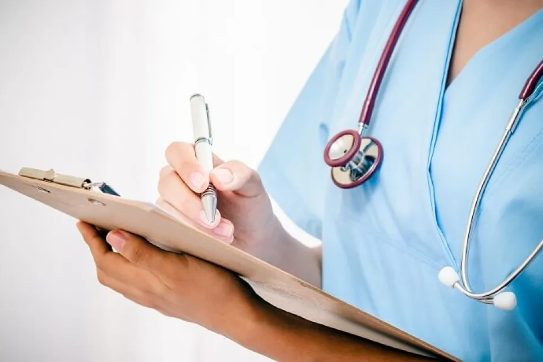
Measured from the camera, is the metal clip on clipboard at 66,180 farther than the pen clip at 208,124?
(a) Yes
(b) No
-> b
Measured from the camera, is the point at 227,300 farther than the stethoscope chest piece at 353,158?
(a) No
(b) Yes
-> a
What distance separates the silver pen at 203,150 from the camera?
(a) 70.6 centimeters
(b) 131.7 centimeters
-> a
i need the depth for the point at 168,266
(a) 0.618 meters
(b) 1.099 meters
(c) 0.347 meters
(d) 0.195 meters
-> a
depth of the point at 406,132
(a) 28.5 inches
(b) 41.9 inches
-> a
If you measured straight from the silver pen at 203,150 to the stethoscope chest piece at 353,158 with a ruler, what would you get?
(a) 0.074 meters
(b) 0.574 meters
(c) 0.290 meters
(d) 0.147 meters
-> d
